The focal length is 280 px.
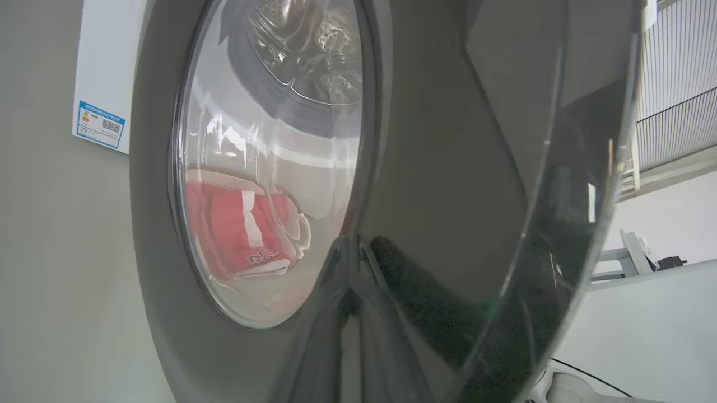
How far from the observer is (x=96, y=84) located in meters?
0.41

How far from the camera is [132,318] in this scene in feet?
1.52

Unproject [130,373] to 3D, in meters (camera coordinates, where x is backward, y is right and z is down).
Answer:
(-0.435, -0.376, 0.299)

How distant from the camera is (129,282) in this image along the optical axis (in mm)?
479

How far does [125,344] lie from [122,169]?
1.066 feet

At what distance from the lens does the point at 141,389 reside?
43.7 cm

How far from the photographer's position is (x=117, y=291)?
1.520 ft

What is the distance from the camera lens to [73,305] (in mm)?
416

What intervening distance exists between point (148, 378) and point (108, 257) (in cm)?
22.2

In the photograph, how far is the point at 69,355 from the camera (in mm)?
391

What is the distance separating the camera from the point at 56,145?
467 mm

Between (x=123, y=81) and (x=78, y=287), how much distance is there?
34.3cm

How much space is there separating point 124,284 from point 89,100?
32.0 cm

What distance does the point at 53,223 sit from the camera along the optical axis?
0.43m

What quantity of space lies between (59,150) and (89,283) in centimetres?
24.6

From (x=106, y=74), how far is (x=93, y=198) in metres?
0.23

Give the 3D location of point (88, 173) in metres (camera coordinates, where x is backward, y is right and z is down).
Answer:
(-0.490, -0.499, -0.037)

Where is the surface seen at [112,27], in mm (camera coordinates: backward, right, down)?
(-330, -309, -211)
